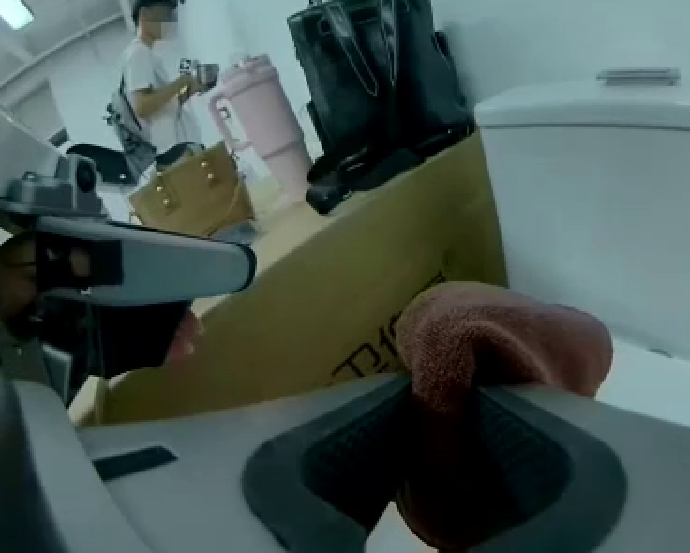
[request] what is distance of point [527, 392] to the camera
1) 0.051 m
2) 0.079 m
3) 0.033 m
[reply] 2
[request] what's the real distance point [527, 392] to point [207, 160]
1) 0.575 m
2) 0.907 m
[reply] 1
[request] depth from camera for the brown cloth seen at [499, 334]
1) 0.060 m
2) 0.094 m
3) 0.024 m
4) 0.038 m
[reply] 2
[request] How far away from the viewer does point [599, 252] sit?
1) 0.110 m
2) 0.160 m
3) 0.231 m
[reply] 3
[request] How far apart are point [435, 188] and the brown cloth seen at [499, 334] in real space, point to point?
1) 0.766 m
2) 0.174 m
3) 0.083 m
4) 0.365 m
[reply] 4
